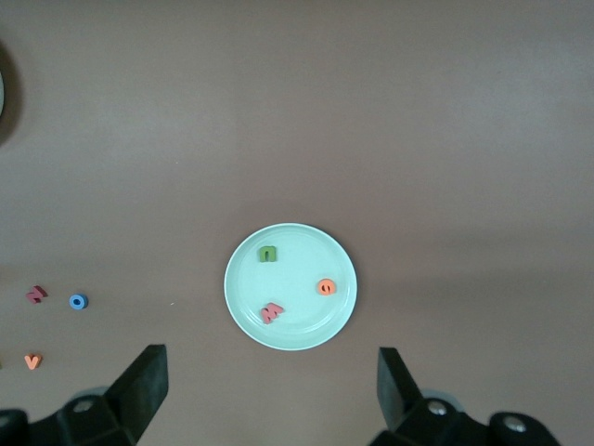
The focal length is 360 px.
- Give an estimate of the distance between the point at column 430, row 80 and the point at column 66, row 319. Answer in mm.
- Close to 680 mm.
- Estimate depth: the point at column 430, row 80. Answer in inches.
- About 19.8 in from the camera.
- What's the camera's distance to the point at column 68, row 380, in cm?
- Depth: 60.8 cm.
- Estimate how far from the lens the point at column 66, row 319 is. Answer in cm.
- 58.9 cm.
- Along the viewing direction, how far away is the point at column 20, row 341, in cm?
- Somewhere near 60.0 cm.
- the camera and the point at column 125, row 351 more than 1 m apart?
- Nope
